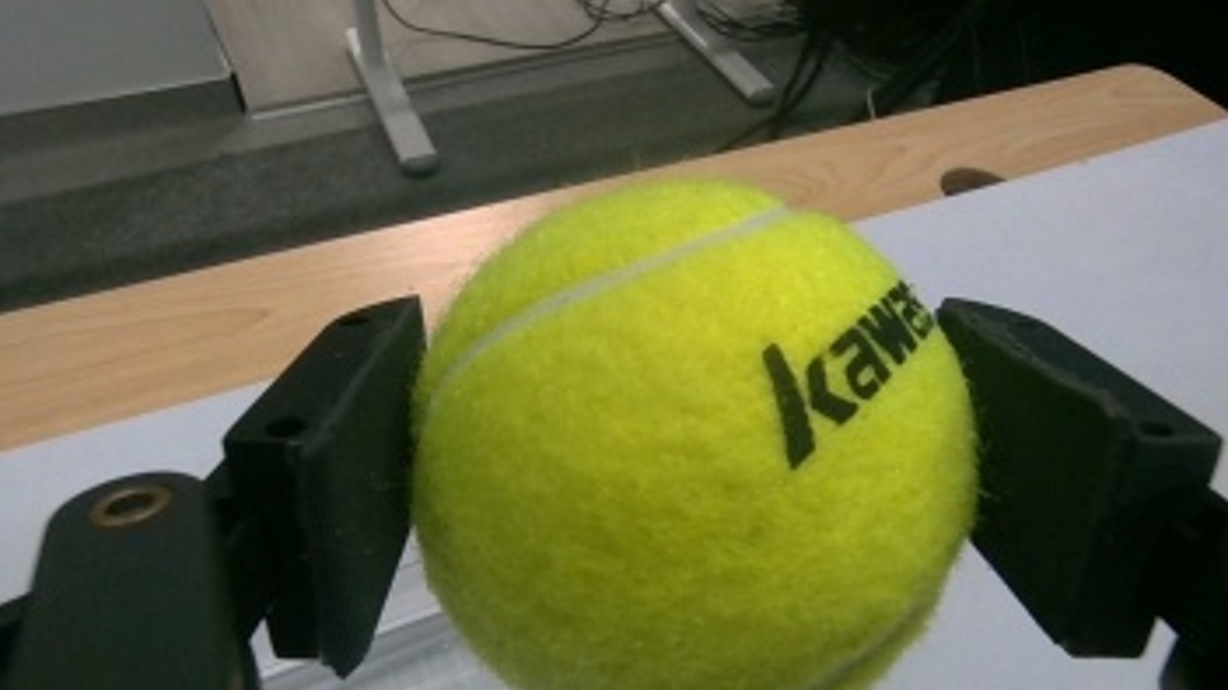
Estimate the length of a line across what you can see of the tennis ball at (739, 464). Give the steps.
Physical span ≈ 6.7 cm
Endpoints: (418, 464), (974, 464)
Span in the image = 974 - 418 = 556 px
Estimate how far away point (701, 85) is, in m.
1.809
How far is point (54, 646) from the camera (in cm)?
5.7
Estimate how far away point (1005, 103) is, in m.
0.530
